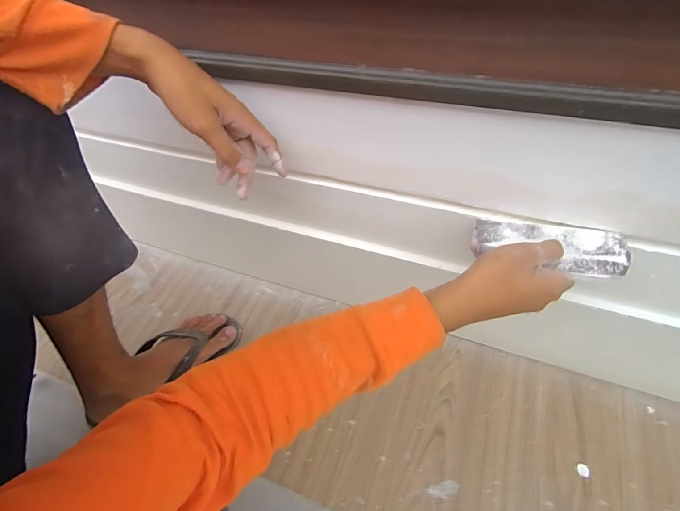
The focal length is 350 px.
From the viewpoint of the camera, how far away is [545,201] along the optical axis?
0.36m

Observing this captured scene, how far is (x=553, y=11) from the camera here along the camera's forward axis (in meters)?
0.25

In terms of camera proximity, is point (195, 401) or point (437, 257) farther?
point (437, 257)

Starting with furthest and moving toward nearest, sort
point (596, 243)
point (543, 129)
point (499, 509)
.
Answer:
point (499, 509) > point (596, 243) > point (543, 129)

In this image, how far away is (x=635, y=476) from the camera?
479mm

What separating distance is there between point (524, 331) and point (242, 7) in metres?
0.58

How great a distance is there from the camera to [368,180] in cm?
43.8

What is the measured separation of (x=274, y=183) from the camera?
0.51 metres

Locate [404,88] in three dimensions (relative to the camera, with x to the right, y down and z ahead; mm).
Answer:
(60, -156, 328)

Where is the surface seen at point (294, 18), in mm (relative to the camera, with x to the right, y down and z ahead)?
(-42, -221, 330)

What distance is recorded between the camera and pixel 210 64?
38.4cm

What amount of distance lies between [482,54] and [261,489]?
1.930 feet

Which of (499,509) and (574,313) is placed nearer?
(499,509)

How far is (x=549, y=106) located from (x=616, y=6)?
0.07m

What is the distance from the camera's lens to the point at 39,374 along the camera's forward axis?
627 millimetres

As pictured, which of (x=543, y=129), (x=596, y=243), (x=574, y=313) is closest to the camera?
(x=543, y=129)

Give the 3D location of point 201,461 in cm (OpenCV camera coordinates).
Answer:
(-10.3, 15.3, 26.3)

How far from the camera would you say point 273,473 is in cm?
51.2

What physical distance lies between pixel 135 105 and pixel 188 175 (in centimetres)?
12.3

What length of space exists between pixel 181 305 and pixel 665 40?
75.9cm

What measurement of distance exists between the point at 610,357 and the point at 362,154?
0.47 metres

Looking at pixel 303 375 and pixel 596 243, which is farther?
pixel 596 243

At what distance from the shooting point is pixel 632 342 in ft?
1.60
